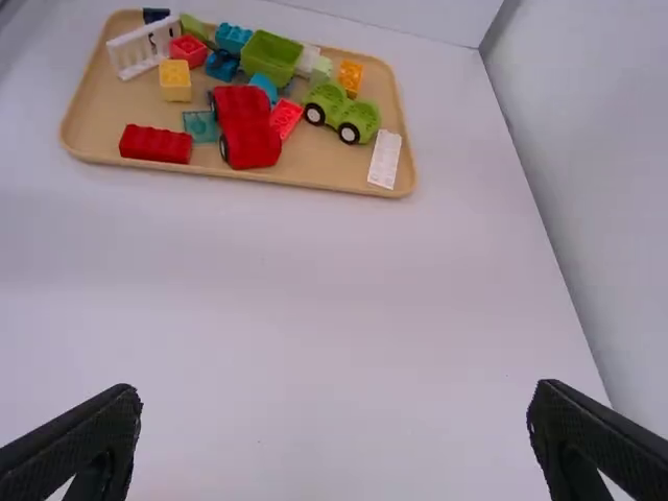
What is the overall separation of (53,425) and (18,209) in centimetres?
37.2

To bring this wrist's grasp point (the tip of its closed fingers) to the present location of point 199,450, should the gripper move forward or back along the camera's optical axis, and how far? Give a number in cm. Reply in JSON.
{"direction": "forward", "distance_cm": 19.7}

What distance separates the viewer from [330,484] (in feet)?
0.986

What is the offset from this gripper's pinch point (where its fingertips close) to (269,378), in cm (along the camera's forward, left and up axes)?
(23.7, 5.4, -6.5)

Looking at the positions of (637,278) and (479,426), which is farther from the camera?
(637,278)

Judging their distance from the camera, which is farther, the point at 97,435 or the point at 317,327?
the point at 317,327

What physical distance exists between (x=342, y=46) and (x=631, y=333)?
537 mm

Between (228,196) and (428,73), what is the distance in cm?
40.9

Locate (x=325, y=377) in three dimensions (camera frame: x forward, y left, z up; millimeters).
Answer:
(343, 9, -102)

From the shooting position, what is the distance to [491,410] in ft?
1.194

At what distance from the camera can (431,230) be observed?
46.3 centimetres

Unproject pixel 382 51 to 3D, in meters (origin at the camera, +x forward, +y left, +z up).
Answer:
(0.643, -0.075, 0.322)

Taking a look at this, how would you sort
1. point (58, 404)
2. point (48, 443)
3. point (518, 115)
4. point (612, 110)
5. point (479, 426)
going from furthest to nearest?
point (518, 115), point (612, 110), point (479, 426), point (58, 404), point (48, 443)

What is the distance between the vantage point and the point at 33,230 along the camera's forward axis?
349mm

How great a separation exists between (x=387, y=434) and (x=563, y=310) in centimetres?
25.5

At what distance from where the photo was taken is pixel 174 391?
1.013ft

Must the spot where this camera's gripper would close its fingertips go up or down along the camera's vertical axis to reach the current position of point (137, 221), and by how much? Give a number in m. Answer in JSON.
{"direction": "up", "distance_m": 0.066}

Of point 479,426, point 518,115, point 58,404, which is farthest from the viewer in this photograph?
point 518,115

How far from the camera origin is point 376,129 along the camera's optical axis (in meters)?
0.506

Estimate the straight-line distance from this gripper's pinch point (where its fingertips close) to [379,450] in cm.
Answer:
25.9

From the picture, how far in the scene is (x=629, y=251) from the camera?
1.405 feet

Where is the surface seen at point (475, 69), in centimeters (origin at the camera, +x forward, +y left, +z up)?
(68.8, -23.7, 31.5)

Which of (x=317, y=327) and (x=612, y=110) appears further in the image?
(x=612, y=110)

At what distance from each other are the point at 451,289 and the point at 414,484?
18.9cm

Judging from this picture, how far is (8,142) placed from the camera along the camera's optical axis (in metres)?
0.389

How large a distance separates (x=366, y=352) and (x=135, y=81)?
0.401 metres

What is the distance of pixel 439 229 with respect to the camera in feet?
1.532
